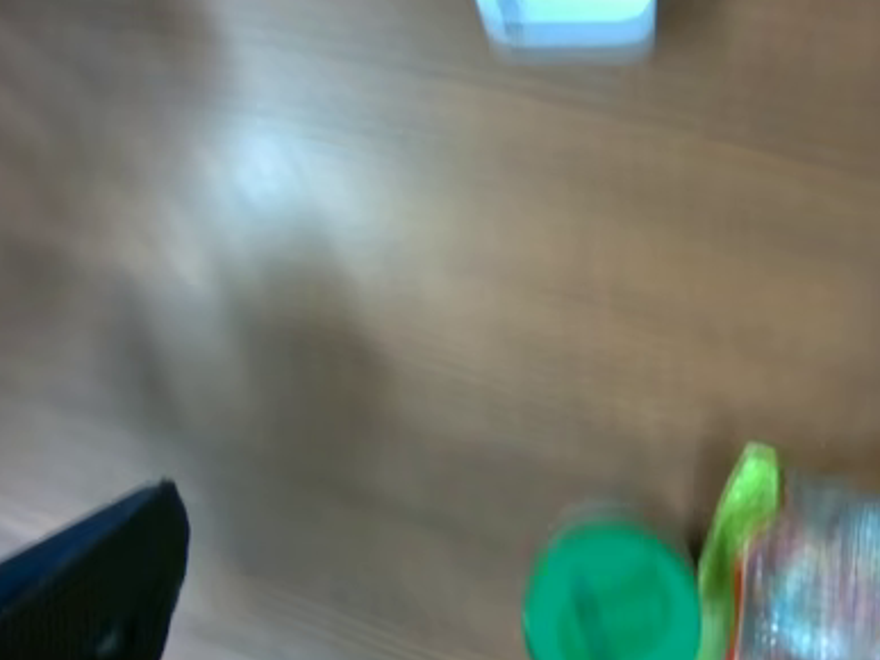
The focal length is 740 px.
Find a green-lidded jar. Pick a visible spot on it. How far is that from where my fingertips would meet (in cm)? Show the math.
Where the fingertips would meet: pixel (539, 526), depth ≈ 9.5 cm
Green-lidded jar: pixel (610, 606), depth ≈ 26.5 cm
Forward = object depth - fingertip depth = 26.5 - 9.5 = 17.0 cm
Right of the fingertips ≈ 2.5 cm
Down from the fingertips ≈ 9.2 cm
Total distance = sqrt(forward^2 + right^2 + down^2) = sqrt(17.0^2 + 2.5^2 + 9.2^2) = 19.5 cm
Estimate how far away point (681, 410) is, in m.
0.355
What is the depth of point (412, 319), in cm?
38.1
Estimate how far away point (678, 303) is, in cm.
36.5
